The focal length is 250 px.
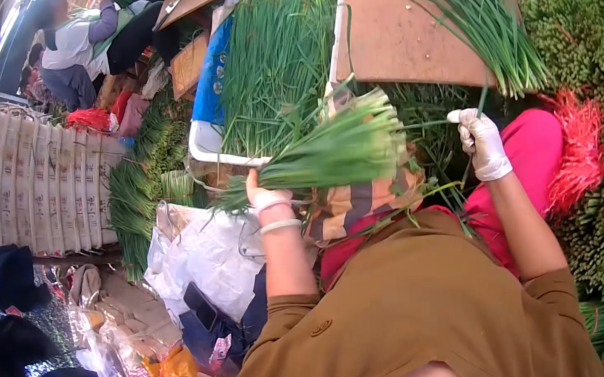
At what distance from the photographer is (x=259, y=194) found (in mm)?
480

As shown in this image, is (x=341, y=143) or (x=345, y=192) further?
(x=345, y=192)

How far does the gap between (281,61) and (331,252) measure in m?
0.547

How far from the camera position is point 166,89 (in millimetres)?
1256

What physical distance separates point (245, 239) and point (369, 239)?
0.319 meters

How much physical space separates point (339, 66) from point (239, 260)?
528 mm

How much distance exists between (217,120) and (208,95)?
0.318 feet

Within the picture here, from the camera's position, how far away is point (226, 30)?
0.740m

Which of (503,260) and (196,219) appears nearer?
(503,260)

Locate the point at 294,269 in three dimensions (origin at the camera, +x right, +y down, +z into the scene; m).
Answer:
(-0.014, 0.136, 0.414)

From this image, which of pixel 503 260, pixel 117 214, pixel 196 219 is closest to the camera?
pixel 503 260

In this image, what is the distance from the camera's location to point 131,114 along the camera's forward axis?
1.166 metres

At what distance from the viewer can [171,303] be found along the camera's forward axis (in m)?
0.749

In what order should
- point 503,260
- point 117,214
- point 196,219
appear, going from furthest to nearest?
point 117,214 → point 196,219 → point 503,260

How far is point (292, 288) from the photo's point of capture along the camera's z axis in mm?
398

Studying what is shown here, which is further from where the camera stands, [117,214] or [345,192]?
[117,214]

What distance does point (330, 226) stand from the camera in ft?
1.473

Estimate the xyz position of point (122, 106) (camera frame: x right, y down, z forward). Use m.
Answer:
(-1.024, -0.426, 1.101)

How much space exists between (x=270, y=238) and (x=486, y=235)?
40.1 cm

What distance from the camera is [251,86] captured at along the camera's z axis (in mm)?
738

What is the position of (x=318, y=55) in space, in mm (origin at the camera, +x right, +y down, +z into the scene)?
(41, -378, 648)

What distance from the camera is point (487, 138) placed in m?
0.301

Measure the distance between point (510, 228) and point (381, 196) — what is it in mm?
236
